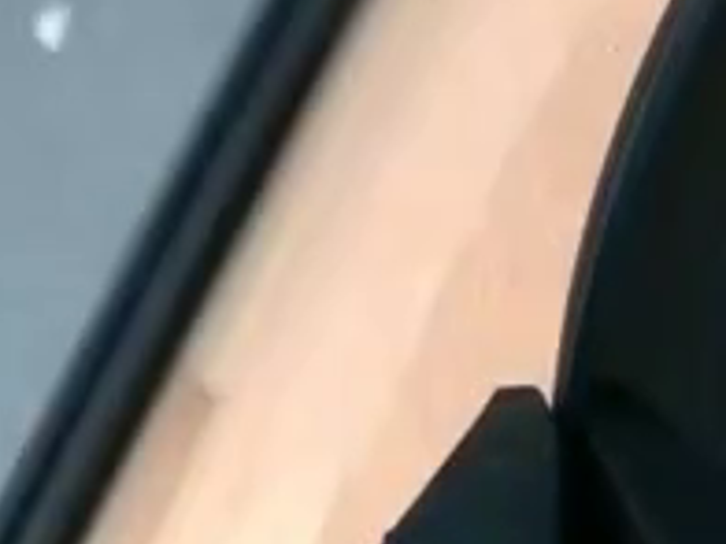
the spot at (605, 20) distance from lens - 32.1 cm.
range to the spot at (57, 57) - 165.5 cm.
true distance the spot at (605, 501) to the spot at (479, 397) - 22.6 cm.
depth to the spot at (479, 397) - 31.3 cm.
the spot at (675, 534) range from camera - 7.6 cm.
the spot at (372, 120) depth from viewpoint - 34.4 cm.
dist the spot at (605, 20) to the spot at (675, 534) - 26.4 cm.
the spot at (605, 501) distance from viewpoint - 8.8 cm.
